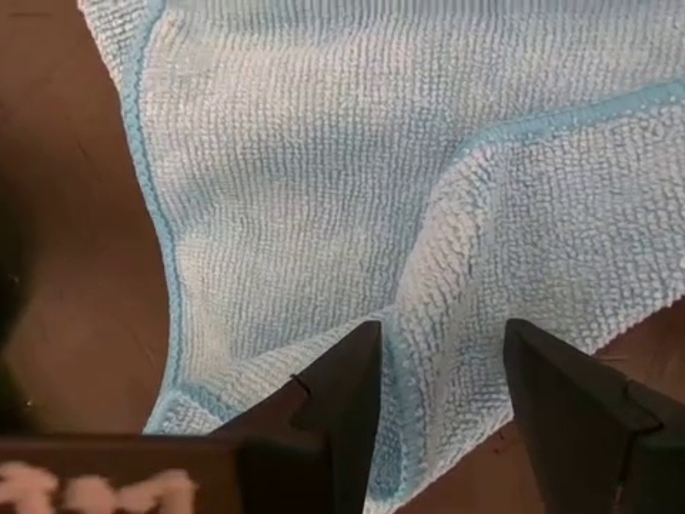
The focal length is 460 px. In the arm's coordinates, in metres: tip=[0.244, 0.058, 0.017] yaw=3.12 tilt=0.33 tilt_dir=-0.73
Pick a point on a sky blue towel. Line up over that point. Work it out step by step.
Sky blue towel: pixel (438, 306)
Spot straight below the gripper: (443, 334)
Offset right in the picture ≈ -0.002 m
Offset up in the picture ≈ 0.007 m
Picture right, in the arm's axes = (cos(yaw), sin(yaw)) = (cos(3.12), sin(3.12)) = (-1.000, 0.022)
Picture up, in the arm's axes = (-sin(yaw), cos(yaw)) = (-0.022, -1.000)
Move = offset right · picture right + offset up · picture up = -0.002 · (-1.000, 0.022) + 0.007 · (-0.022, -1.000) = (0.002, -0.007) m
Goal = tip + move = (0.244, 0.058) + (0.002, -0.007) = (0.246, 0.051) m
Distance to move = √(0.002² + (-0.007)²) = 0.007 m
Lined up before moving (within 0.02 m)? 0.007 < 0.02, so yes
